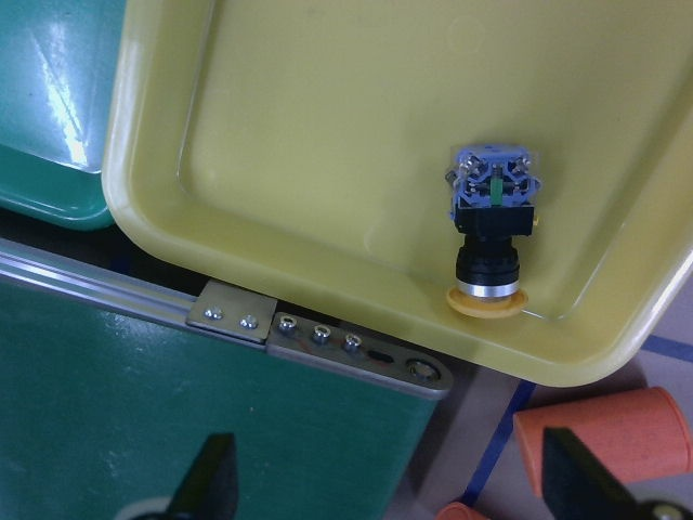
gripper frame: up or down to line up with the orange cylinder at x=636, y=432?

down

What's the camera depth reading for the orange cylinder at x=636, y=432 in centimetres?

26.2 centimetres

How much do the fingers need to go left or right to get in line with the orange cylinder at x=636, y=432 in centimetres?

right: 13.8 centimetres

